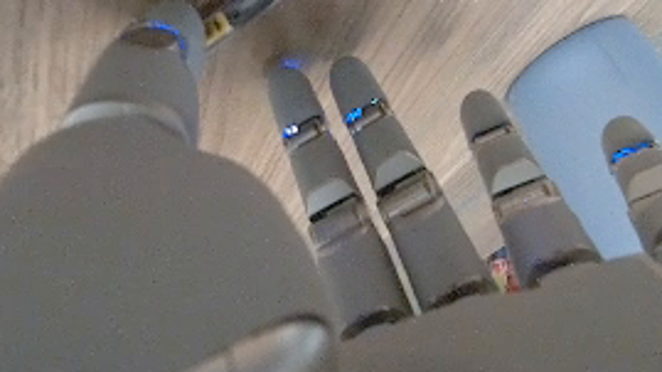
Of the spot at <417, 112> and the spot at <540, 6>, nearest the camera position is the spot at <540, 6>.
Of the spot at <601, 13> and the spot at <52, 121>, the one in front from the camera's view is the spot at <52, 121>.
The camera sees the spot at <6, 139> at a depth of 6.2 inches.
The spot at <579, 62> sits 10.1 inches from the camera.
